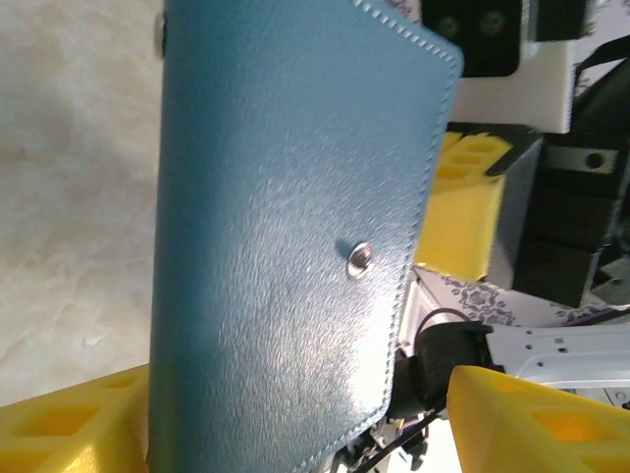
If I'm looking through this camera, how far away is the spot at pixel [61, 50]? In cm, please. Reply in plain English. It's 37.4 cm away.
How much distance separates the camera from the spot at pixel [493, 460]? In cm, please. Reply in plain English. Maybe 7.2 cm.
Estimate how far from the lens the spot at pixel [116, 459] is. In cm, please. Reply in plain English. Somewhere near 6.6 cm.
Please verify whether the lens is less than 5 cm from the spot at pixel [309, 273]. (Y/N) N
